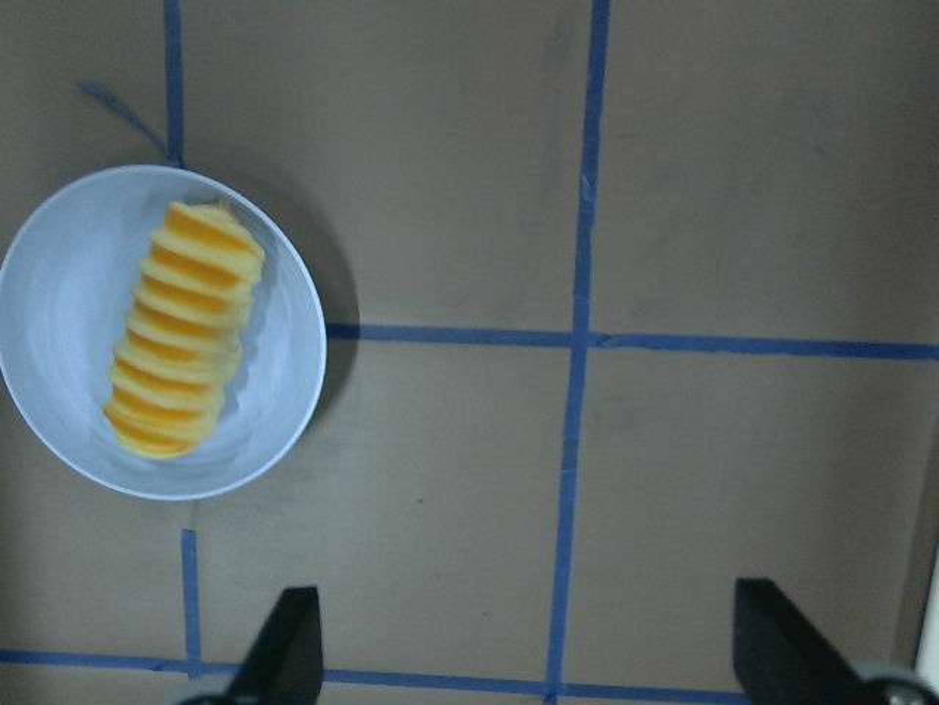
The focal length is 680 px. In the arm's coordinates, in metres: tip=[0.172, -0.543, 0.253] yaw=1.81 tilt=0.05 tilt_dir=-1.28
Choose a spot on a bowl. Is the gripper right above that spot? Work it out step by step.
Bowl: pixel (69, 272)
Where the gripper would land: (514, 397)
Offset right in the picture ≈ -0.270 m
Offset up in the picture ≈ 0.083 m
Picture right, in the arm's axes = (cos(yaw), sin(yaw)) = (cos(1.81), sin(1.81)) = (-0.237, 0.972)
Picture up, in the arm's axes = (-sin(yaw), cos(yaw)) = (-0.972, -0.237)
Move = offset right * picture right + offset up * picture up = -0.270 * (-0.237, 0.972) + 0.083 * (-0.972, -0.237) = (-0.017, -0.282) m
Target = tip + move = (0.172, -0.543) + (-0.017, -0.282) = (0.155, -0.825) m
Length of the move = sqrt((-0.017)^2 + (-0.282)^2) = 0.283 m
Lined up (within 0.02 m)? 0.283 >= 0.02, so no
